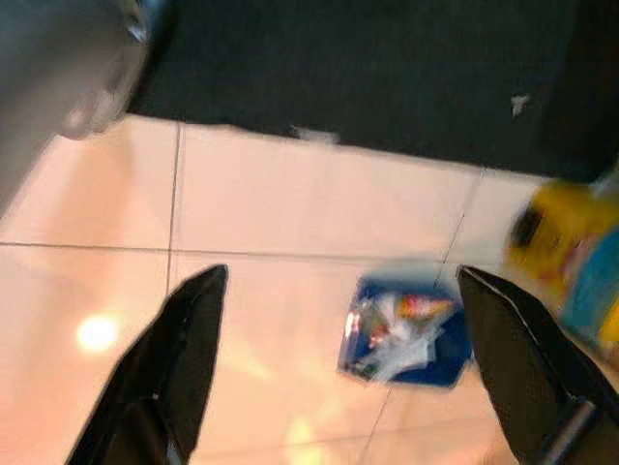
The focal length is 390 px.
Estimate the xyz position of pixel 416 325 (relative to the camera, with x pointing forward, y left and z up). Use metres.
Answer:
(0.849, -0.226, -0.207)

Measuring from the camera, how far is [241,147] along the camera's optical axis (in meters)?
0.57

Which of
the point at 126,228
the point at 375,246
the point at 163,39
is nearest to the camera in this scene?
the point at 163,39

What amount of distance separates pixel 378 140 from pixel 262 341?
0.45 m

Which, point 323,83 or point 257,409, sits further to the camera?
point 257,409

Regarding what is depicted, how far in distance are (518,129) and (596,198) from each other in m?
0.28

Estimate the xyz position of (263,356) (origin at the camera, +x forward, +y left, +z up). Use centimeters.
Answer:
(79.9, 10.0, -26.0)

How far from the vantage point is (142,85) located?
19.22 inches

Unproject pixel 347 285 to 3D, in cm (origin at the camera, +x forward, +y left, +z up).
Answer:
(78.3, -7.1, -11.1)

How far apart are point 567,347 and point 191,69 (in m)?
0.52

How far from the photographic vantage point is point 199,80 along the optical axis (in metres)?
0.51

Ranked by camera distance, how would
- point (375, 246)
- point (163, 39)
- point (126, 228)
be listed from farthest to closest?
point (375, 246) → point (126, 228) → point (163, 39)

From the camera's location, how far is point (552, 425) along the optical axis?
71 millimetres

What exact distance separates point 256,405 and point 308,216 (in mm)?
459

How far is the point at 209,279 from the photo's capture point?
9.8cm

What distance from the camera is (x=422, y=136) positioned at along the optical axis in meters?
0.64

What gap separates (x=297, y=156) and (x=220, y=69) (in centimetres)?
16.6

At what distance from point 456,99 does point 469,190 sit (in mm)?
205

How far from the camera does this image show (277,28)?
0.50m

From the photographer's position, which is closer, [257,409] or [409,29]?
[409,29]

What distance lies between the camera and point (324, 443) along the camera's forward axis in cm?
98.3

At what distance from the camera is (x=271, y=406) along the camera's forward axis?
0.87 m

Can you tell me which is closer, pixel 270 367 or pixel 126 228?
pixel 126 228
